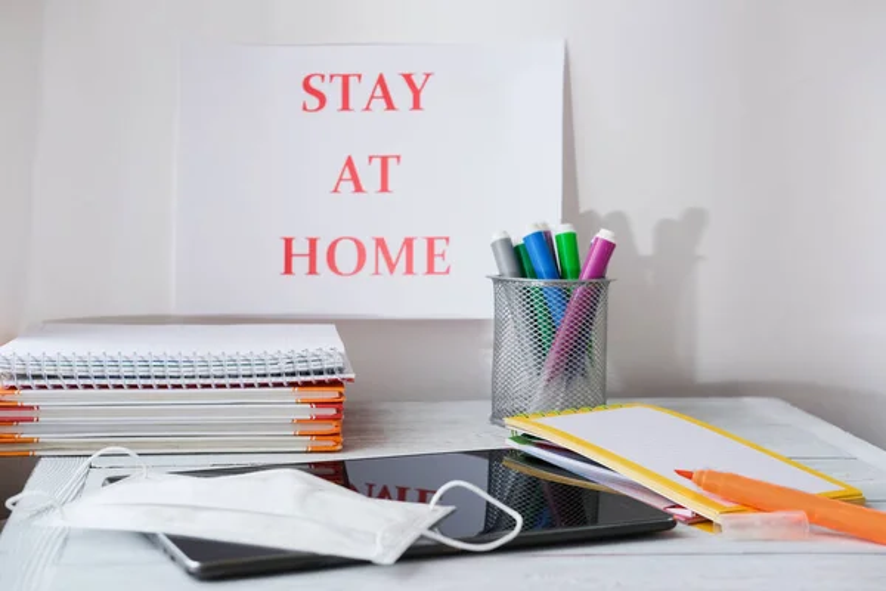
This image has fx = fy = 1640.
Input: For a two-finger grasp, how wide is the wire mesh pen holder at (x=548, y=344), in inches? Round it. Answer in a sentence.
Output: The wire mesh pen holder at (x=548, y=344) is roughly 4 in across.
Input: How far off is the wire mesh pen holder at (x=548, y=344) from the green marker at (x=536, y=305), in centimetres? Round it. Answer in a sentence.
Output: The vector from the green marker at (x=536, y=305) to the wire mesh pen holder at (x=548, y=344) has a length of 3 cm.
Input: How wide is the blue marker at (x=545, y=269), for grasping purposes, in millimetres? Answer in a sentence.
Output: The breadth of the blue marker at (x=545, y=269) is about 13 mm.
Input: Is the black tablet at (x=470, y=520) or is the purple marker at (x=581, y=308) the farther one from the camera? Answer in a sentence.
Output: Checking the black tablet at (x=470, y=520) against the purple marker at (x=581, y=308), the farther from the camera turns out to be the purple marker.
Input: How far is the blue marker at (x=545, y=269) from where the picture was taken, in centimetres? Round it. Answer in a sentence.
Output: The camera is separated from the blue marker at (x=545, y=269) by 109 cm.
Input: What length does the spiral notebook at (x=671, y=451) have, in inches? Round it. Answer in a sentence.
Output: The real-world length of the spiral notebook at (x=671, y=451) comes to approximately 8 in.
